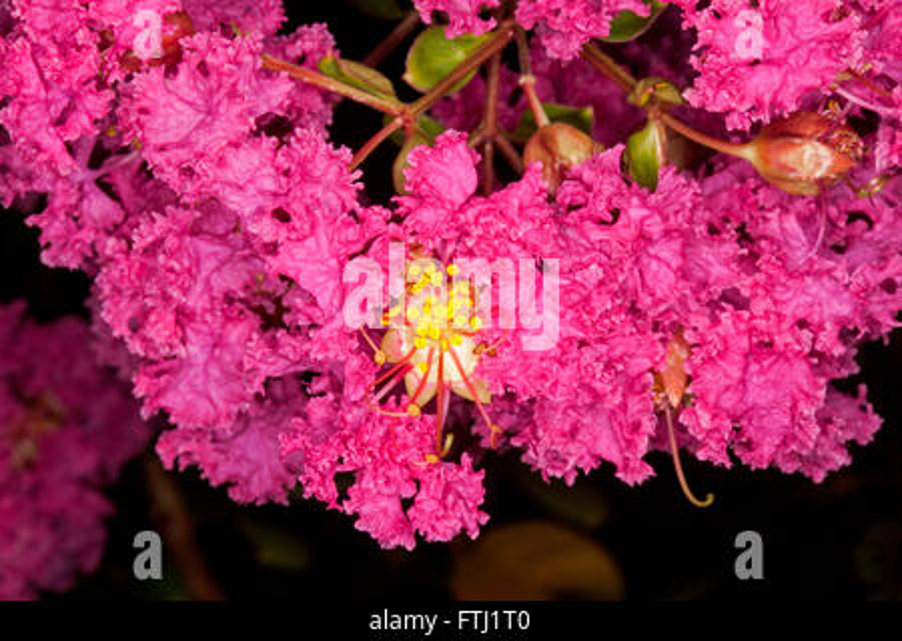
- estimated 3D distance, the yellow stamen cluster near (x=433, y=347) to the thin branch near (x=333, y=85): 3 cm.
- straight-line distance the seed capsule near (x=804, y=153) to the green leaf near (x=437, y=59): 4 cm.
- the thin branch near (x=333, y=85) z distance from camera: 15 cm.
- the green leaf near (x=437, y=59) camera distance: 16 cm.
